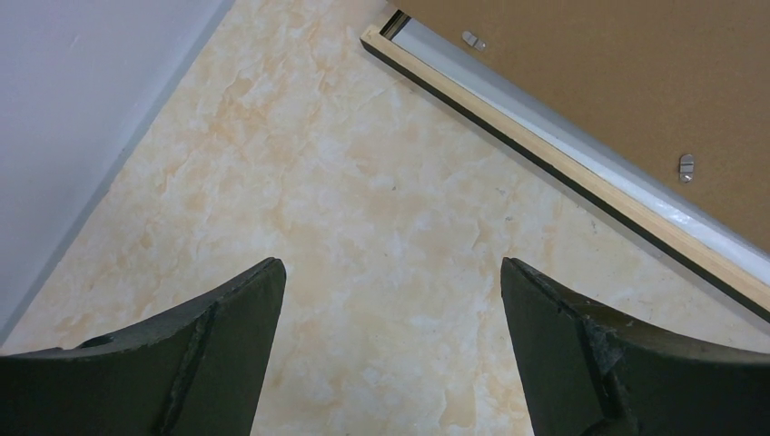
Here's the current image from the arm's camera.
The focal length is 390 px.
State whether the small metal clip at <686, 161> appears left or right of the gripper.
Right.

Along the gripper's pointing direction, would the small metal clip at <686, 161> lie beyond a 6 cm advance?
Yes.

